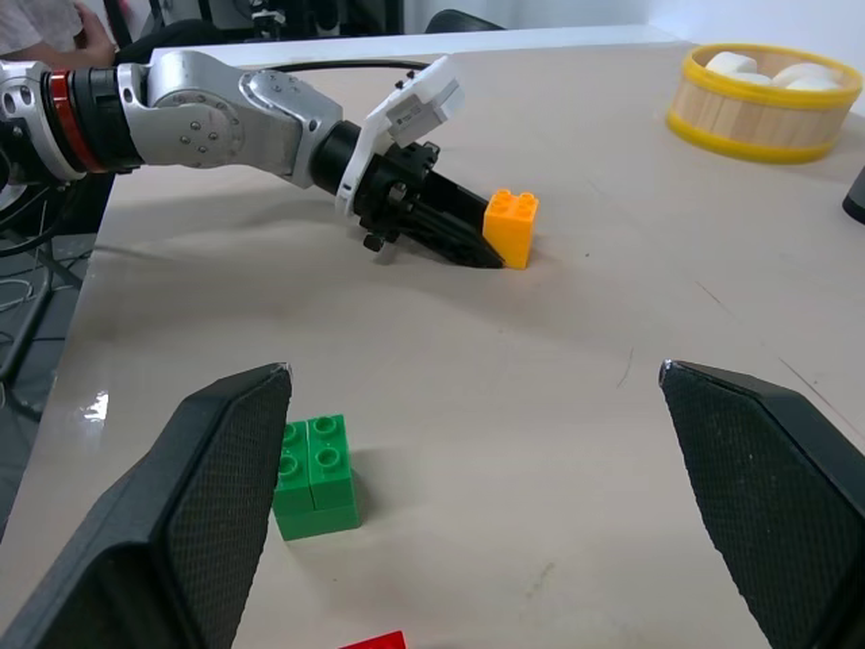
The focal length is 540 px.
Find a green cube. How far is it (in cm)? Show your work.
Location: (331, 486)
Edge pixels: (324, 416), (334, 508)
Size in pixels = √((334 - 324)² + (508 - 416)²) = 93 px
Physical size ≈ 3.5 cm
Depth = focal length × physical size / size in pixels = 540 × 3.5 / 93 = 20.3 cm
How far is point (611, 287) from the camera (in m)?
0.346
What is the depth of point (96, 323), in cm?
31.2
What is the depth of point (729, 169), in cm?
48.8
